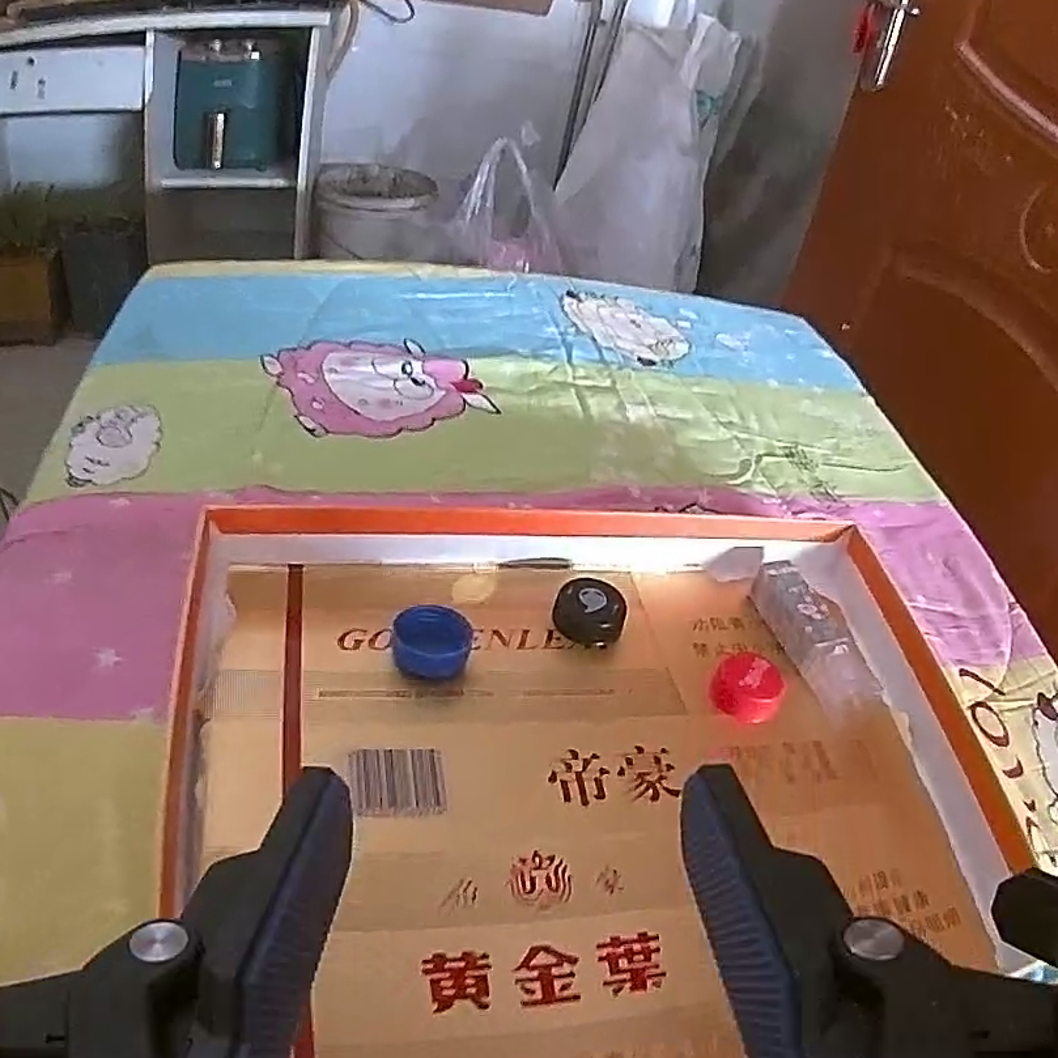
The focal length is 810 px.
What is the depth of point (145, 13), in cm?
108.3
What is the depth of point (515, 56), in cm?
167.6
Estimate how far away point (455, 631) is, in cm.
30.3
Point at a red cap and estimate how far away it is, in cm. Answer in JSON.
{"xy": [747, 684], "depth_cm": 30.7}
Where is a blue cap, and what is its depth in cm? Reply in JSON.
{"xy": [430, 641], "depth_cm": 29.7}
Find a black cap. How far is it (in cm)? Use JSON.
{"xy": [590, 608], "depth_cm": 32.6}
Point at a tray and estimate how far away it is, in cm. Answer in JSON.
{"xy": [923, 658], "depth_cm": 32.0}
